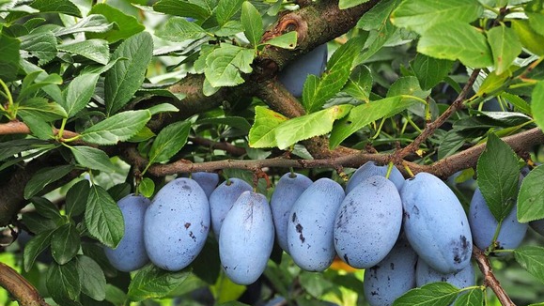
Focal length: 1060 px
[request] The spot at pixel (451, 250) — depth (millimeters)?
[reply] approximately 521 mm
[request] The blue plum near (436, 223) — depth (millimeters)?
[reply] approximately 519 mm
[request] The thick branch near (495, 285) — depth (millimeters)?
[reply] approximately 521 mm
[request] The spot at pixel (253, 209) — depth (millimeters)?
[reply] approximately 556 mm
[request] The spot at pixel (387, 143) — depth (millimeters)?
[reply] approximately 671 mm
